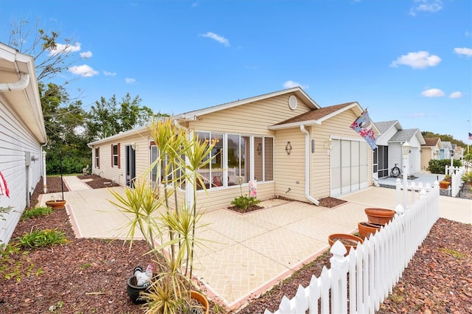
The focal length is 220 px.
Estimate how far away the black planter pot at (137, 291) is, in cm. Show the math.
Endpoints: (134, 277), (134, 303)
True size ~ 31.9 cm
Apparent size = 303 - 277 = 26 px
Distance = focal length * true size / apparent size = 220 * 31.9 / 26 = 269.9 cm
